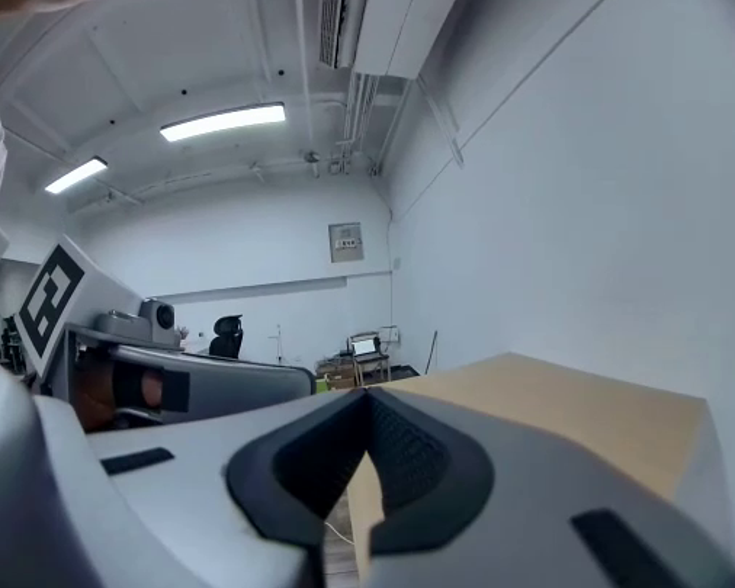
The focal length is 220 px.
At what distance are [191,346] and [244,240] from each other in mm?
1639

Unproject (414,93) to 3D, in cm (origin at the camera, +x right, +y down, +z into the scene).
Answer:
(45.3, -190.1, 160.4)

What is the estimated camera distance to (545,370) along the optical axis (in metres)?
0.80

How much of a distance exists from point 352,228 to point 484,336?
7.312 ft

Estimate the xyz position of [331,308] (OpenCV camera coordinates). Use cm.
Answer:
(-49.2, 20.3, 300.6)

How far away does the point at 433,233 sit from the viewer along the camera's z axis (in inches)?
74.73

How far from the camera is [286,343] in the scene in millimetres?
2928

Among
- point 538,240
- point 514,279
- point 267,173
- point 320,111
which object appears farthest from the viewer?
point 267,173

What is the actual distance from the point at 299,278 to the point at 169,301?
82.50 inches

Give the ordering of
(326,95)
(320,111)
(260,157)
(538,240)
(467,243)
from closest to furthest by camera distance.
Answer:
(538,240) → (467,243) → (326,95) → (320,111) → (260,157)

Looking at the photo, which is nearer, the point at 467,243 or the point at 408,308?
the point at 467,243

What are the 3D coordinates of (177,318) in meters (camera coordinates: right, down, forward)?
(-2.817, 0.394, 2.662)

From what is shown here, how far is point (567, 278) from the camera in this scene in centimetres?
74.8

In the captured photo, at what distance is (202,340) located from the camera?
2738 millimetres

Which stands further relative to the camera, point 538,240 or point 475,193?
point 475,193

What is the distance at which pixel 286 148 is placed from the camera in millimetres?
2412

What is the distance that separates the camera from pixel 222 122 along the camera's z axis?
1.37 m

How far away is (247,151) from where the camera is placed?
2.34m

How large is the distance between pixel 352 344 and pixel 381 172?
96.91 inches

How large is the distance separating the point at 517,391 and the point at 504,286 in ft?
2.12

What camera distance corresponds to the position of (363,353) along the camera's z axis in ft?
8.88

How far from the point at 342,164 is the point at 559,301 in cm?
290.5
